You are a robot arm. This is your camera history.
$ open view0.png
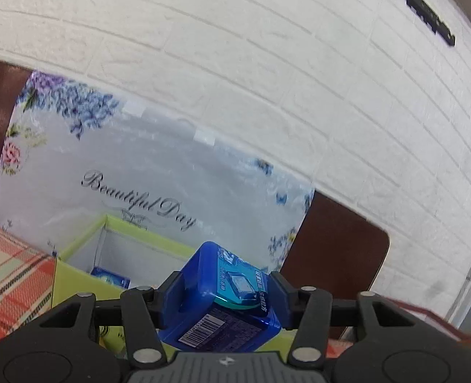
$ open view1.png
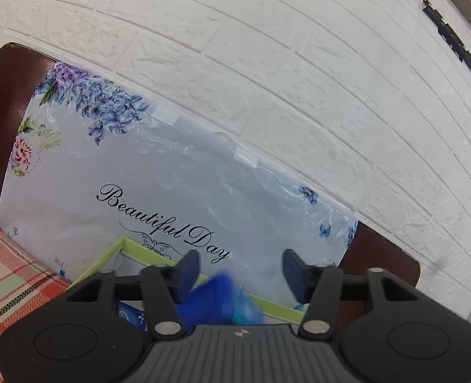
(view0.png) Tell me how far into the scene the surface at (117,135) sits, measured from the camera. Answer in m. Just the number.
0.341
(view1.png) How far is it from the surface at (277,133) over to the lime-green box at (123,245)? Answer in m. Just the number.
0.242
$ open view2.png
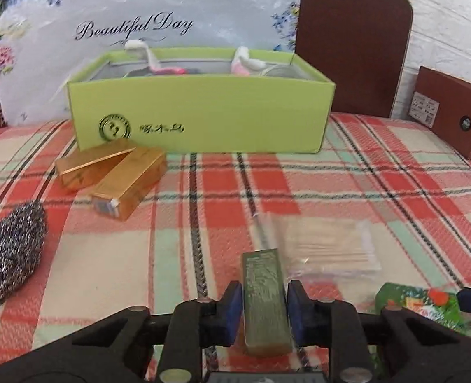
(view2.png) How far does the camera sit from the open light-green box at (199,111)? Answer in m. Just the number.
0.306
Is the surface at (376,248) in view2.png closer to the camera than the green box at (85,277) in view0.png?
nope
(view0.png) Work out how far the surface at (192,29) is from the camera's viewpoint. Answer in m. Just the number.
0.362
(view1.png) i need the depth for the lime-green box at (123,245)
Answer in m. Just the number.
0.278
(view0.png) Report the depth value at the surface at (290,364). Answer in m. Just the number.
0.057
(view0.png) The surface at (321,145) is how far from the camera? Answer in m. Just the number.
0.431
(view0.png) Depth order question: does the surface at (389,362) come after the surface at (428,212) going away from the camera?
nope
